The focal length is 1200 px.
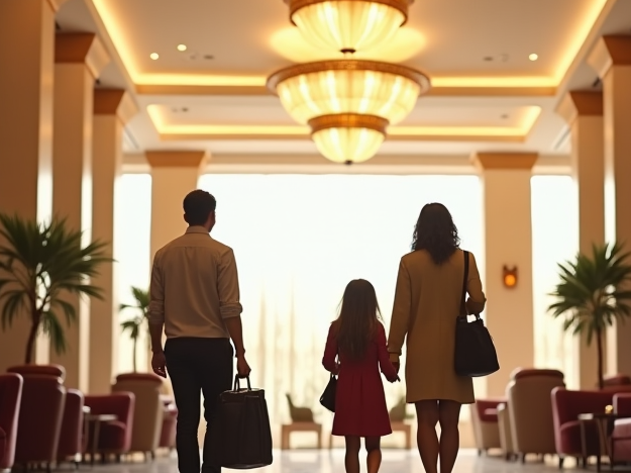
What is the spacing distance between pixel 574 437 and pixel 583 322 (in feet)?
6.76

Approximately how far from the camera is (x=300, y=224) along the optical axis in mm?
20032

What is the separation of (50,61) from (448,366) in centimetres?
734

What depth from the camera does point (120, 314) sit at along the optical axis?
19.8 meters

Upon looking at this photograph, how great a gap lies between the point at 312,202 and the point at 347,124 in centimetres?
587

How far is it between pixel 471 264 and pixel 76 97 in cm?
866

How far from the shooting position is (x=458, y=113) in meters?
17.9

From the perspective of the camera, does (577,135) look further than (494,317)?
No

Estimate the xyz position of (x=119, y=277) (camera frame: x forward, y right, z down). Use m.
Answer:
(17.90, -2.91, 0.61)

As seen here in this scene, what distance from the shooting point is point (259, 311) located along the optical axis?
19784mm

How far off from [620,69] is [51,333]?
703 cm

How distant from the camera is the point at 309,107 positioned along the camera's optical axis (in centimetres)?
1405

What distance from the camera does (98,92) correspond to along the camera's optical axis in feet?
51.4

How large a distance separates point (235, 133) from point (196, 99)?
2372mm

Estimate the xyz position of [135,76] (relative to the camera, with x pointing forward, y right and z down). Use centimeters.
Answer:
(1607, -238, -212)

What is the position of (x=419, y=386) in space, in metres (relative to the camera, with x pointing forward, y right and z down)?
(5.69, 0.50, 0.71)

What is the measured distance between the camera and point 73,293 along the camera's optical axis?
43.1 feet

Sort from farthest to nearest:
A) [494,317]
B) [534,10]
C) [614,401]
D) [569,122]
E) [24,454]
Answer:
1. [494,317]
2. [569,122]
3. [534,10]
4. [614,401]
5. [24,454]

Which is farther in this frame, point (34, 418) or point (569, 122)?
point (569, 122)

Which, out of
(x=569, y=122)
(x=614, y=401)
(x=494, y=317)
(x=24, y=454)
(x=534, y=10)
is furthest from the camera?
(x=494, y=317)

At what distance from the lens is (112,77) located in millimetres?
15275

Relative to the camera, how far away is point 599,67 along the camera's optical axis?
1411cm
